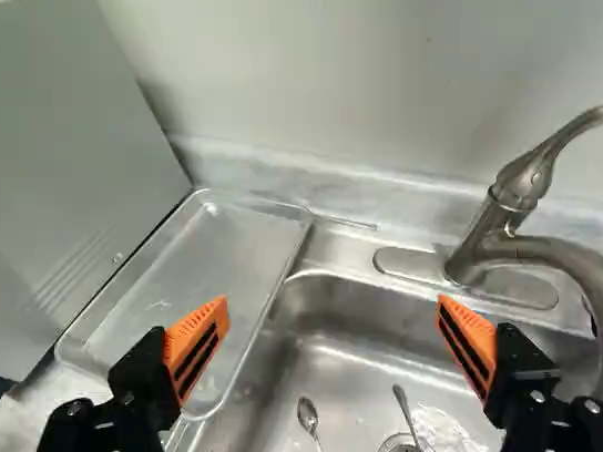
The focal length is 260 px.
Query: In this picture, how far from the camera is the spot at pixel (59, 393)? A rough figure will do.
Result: ~33 cm.
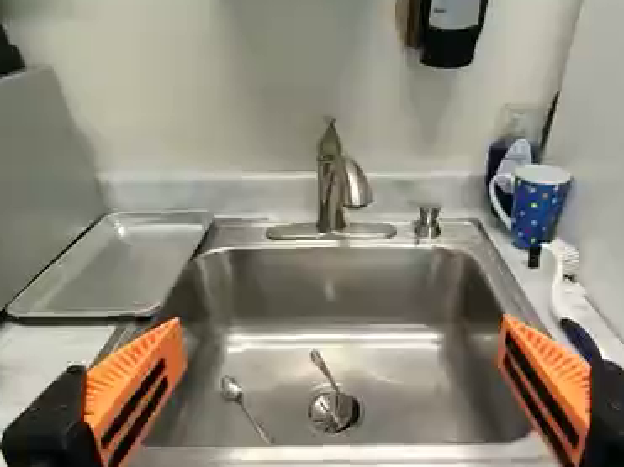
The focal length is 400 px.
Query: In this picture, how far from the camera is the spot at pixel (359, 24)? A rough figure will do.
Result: ~73 cm.
